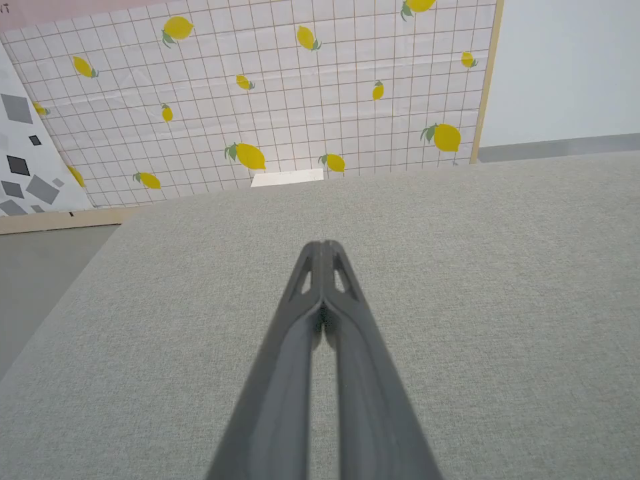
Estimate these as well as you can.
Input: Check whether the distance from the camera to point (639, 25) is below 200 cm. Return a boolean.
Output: true
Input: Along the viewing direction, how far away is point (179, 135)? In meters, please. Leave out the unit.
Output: 0.935
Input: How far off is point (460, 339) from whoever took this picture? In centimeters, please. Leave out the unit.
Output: 26.0
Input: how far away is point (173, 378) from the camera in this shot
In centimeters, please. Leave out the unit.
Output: 26.1
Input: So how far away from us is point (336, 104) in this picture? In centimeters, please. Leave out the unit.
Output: 89.5
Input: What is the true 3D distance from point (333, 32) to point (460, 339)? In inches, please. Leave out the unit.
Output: 31.4
